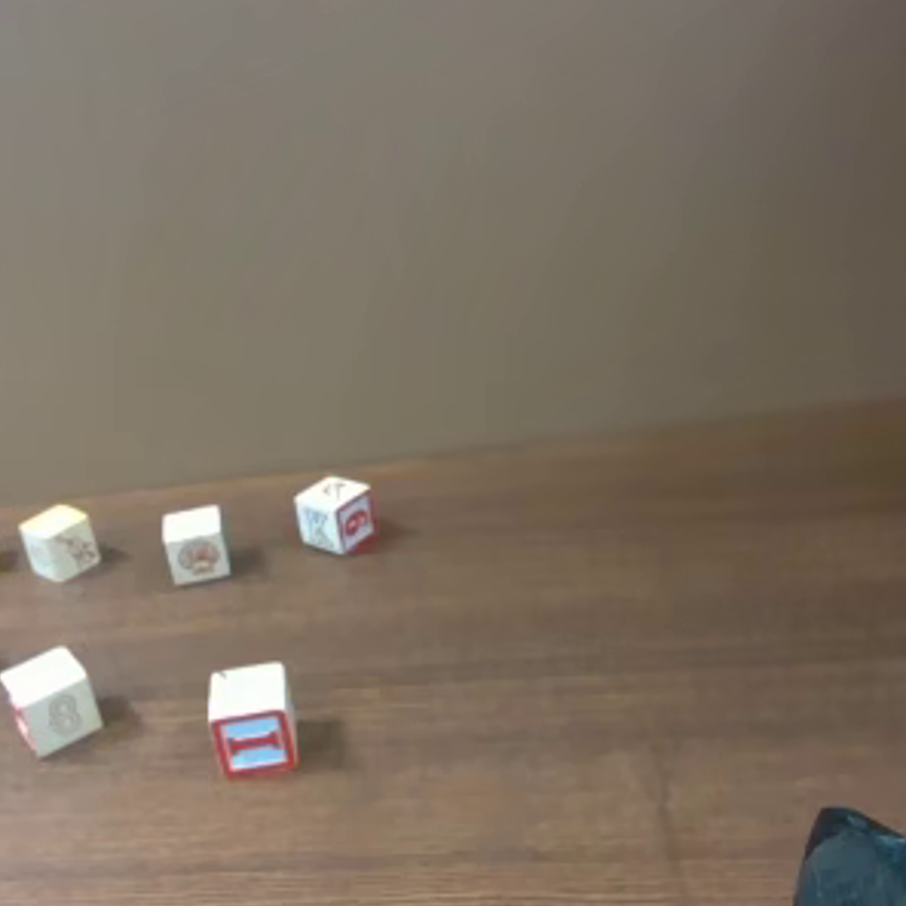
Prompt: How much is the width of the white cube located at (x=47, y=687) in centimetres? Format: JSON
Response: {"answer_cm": 3.0}

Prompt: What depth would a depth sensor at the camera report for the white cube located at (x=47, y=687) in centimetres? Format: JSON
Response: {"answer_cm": 41.0}

